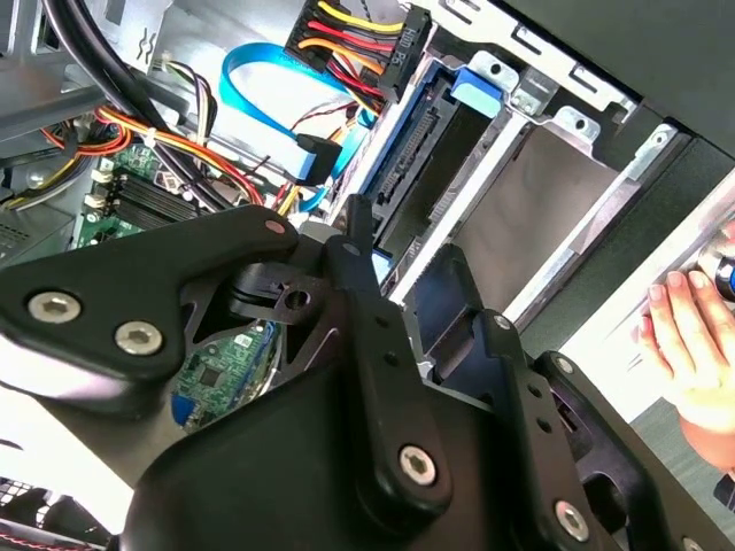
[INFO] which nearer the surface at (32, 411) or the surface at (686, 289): the surface at (32, 411)
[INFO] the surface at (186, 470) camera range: 0.06m
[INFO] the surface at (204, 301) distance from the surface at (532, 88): 0.13m
